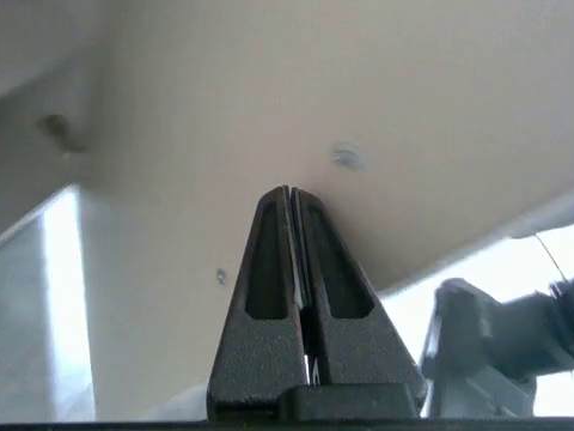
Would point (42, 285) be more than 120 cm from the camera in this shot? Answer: No.
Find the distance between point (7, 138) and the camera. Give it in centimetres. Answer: 58 cm.
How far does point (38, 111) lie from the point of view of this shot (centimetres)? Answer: It's roughly 52 cm from the lens.
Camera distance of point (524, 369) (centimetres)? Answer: Close to 40 cm.
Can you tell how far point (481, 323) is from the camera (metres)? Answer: I'd say 0.43 m.
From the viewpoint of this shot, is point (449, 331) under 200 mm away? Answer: No.
